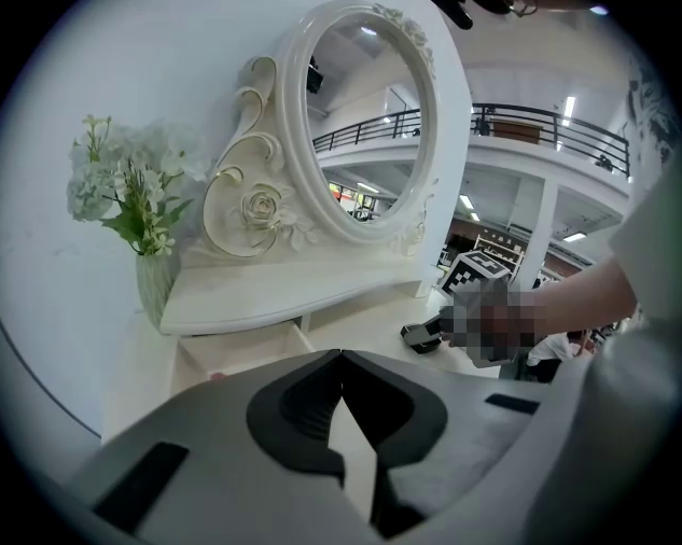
The point at 264,171 is at a depth of 20.4 centimeters.
distance from the point at 420,380 to the point at 404,287 is roughly 47.9 centimeters
The depth at the point at 276,200 is 21.7 centimeters.
The point at 321,324 has a depth from the camera of 29.8 centimeters.
The actual distance between the point at 471,233 and the point at 264,171 is close to 654.1 centimeters.
The distance between the lens and the point at 471,233 is 467.2 centimeters.
